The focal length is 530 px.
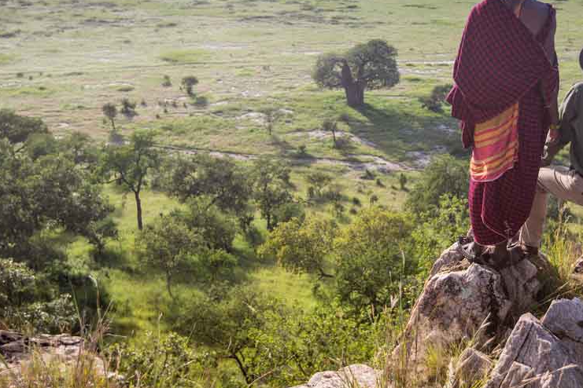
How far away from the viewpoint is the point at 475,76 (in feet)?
16.7

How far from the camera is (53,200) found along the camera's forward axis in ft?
104

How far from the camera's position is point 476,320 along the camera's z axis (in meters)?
4.98

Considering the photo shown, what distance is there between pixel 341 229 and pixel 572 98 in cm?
2764

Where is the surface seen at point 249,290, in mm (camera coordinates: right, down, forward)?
(-1810, 4249, 24371)

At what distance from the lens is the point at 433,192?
3580 cm

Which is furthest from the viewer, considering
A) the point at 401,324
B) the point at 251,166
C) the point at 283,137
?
the point at 283,137

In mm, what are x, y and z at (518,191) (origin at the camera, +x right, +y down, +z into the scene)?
(2337, -24, 5234)

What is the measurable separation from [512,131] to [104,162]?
4315 centimetres

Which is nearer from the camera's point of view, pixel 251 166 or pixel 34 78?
pixel 251 166

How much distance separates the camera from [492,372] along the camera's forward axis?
3.74 m

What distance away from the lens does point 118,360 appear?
391cm

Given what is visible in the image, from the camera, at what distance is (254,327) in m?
17.3

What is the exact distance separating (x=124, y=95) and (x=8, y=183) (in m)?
46.3

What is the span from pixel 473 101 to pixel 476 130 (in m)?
0.36

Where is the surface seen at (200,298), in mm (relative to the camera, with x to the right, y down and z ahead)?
(-4302, 4975, 26736)

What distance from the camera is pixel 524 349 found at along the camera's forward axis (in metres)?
3.96

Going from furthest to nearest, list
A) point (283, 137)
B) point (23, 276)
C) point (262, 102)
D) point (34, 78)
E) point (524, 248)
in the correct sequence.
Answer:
point (34, 78)
point (262, 102)
point (283, 137)
point (23, 276)
point (524, 248)

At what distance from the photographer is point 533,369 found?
372 cm

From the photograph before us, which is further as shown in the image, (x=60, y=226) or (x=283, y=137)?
(x=283, y=137)

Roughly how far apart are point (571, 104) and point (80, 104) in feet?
236

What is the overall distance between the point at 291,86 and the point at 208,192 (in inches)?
1486
